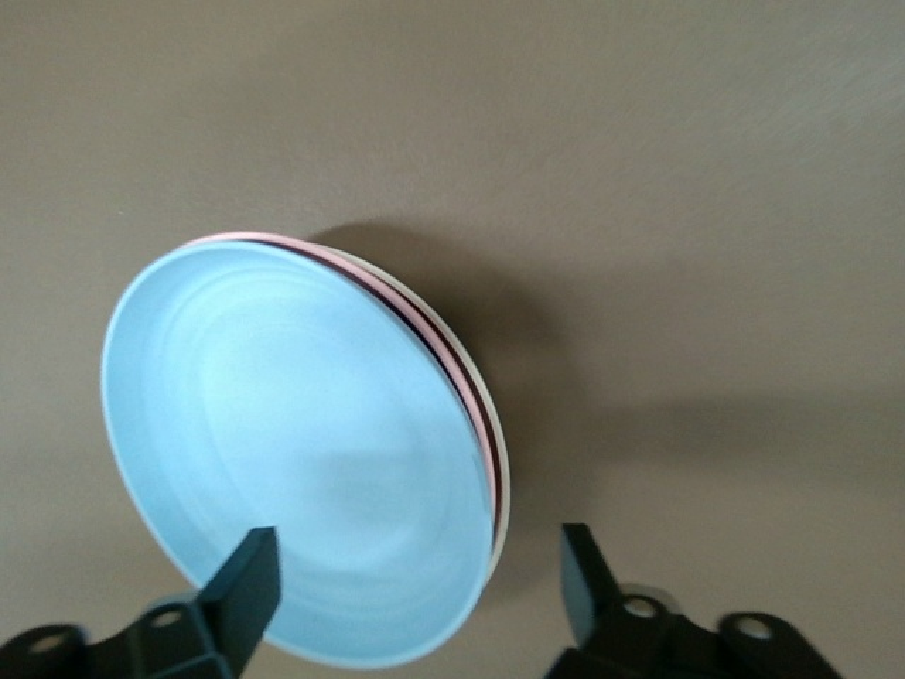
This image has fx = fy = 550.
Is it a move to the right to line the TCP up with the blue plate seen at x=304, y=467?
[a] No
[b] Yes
[a]
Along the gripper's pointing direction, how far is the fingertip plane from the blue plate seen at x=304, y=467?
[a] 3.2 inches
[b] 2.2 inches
[a]
